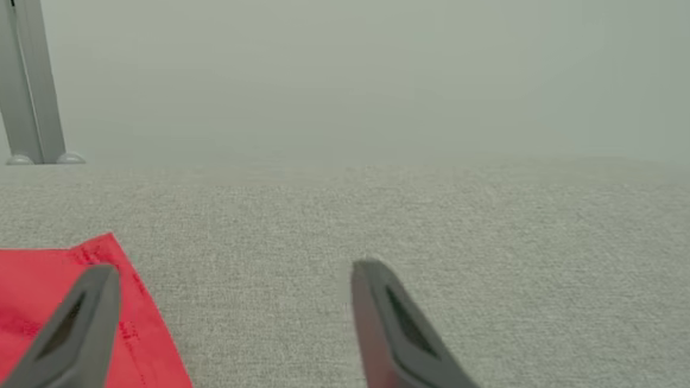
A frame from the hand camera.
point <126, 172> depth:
402 millimeters
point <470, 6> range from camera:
722 millimeters
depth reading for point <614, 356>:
281 millimeters
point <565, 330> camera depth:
291 millimeters
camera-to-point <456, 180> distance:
429 millimeters
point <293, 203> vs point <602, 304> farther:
point <293, 203>
